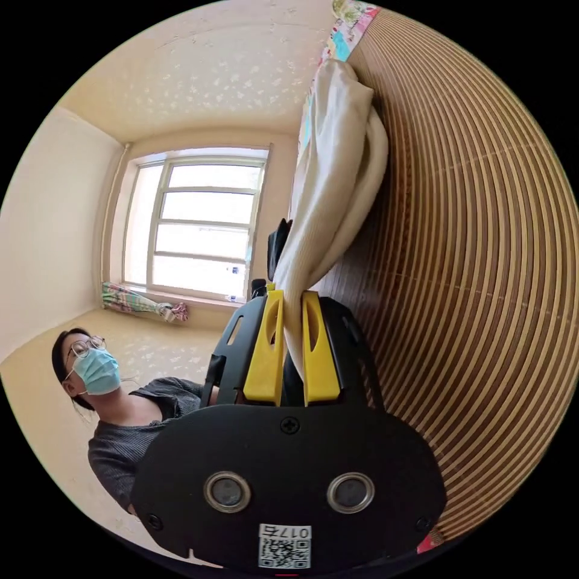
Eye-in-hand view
camera depth of the surface at x=201, y=314 (feet)	6
depth at the surface at x=271, y=210 (feet)	5
the surface at x=185, y=204 depth (feet)	6
the surface at x=228, y=274 distance from lens (feet)	6
point-to-point distance the surface at x=271, y=210–the surface at x=201, y=314 (feet)	5
